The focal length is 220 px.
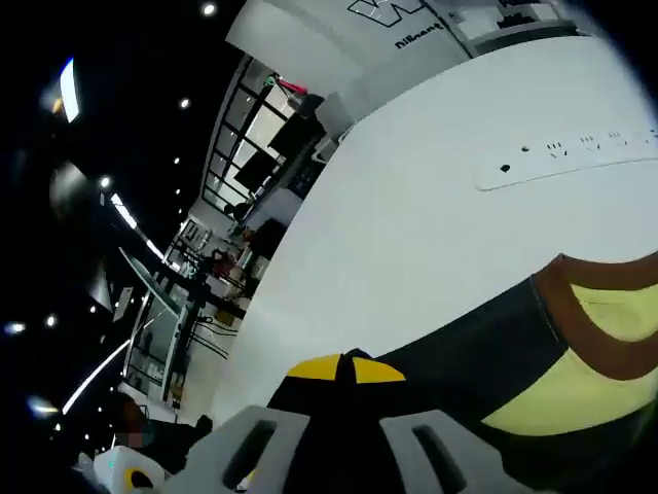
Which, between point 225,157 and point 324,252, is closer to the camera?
point 324,252

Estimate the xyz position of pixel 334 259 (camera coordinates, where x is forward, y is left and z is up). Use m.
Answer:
(0.282, 0.009, -0.003)

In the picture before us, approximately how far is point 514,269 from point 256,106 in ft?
13.233

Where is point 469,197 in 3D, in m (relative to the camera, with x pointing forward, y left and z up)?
(0.165, -0.114, 0.054)

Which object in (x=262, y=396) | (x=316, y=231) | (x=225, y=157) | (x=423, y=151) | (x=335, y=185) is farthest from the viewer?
(x=225, y=157)

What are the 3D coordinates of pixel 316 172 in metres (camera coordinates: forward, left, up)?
(2.015, 0.250, 0.844)

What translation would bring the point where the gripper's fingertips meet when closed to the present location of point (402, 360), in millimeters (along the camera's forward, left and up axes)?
(2, -29, -13)

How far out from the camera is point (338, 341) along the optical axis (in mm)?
193

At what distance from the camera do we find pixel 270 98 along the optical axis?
8.597 ft

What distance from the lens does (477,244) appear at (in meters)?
0.138

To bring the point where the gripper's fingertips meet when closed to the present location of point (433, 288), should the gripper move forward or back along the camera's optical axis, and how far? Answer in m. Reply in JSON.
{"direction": "forward", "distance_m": 0.022}

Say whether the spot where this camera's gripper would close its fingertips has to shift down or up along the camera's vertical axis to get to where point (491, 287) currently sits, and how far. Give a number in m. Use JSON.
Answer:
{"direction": "up", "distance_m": 0.036}

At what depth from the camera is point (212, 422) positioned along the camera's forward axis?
0.967 ft

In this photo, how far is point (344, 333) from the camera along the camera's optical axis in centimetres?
19.3

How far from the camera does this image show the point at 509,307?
9.2cm

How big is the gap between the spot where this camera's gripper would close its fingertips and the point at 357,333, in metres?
0.055

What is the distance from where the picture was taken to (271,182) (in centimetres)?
218.5

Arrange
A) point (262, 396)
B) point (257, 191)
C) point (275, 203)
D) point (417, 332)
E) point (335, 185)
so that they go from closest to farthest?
1. point (417, 332)
2. point (262, 396)
3. point (335, 185)
4. point (275, 203)
5. point (257, 191)

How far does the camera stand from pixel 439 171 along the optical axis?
0.216m

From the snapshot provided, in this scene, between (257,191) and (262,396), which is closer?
(262,396)

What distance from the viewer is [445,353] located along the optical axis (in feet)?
0.361

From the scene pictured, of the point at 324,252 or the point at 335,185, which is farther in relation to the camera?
the point at 335,185

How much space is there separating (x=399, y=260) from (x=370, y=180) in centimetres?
19.4

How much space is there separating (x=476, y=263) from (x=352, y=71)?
7.549ft

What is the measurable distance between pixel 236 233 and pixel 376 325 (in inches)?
199.03

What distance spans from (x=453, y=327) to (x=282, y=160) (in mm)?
3925

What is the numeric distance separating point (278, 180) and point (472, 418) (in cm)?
213.4
